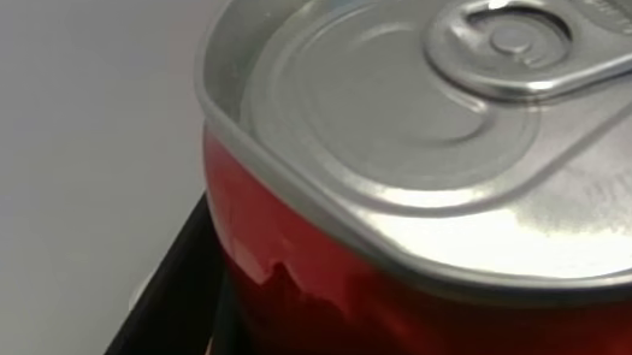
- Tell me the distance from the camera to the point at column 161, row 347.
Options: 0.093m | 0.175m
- 0.093m
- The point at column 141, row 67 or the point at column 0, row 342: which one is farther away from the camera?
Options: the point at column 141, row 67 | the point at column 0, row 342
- the point at column 0, row 342
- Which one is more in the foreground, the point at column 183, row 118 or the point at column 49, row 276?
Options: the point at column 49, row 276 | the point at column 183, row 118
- the point at column 183, row 118
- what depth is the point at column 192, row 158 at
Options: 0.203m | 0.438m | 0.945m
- 0.203m
